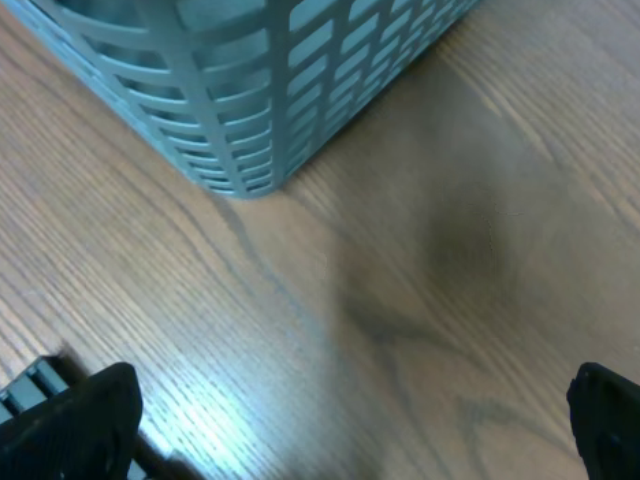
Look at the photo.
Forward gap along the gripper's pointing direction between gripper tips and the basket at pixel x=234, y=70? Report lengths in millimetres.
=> About 96 millimetres along the axis.
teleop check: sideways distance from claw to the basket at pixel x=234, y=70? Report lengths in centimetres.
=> Just about 4.1 centimetres to the left.
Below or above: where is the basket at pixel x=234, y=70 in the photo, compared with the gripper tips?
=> In the photo, the basket at pixel x=234, y=70 is above the gripper tips.
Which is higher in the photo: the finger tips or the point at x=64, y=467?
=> In the photo, the finger tips appear higher than the point at x=64, y=467.
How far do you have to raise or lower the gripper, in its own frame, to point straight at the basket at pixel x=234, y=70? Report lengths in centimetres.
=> Move the gripper 5.5 centimetres up.
